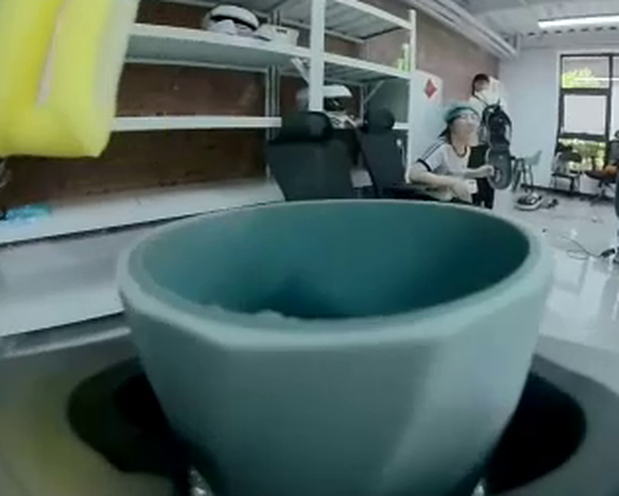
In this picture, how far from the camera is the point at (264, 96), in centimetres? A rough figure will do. 204 centimetres
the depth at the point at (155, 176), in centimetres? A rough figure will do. 183 centimetres
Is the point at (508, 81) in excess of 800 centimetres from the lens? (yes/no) No
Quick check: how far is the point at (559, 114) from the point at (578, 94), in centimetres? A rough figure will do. 51 centimetres
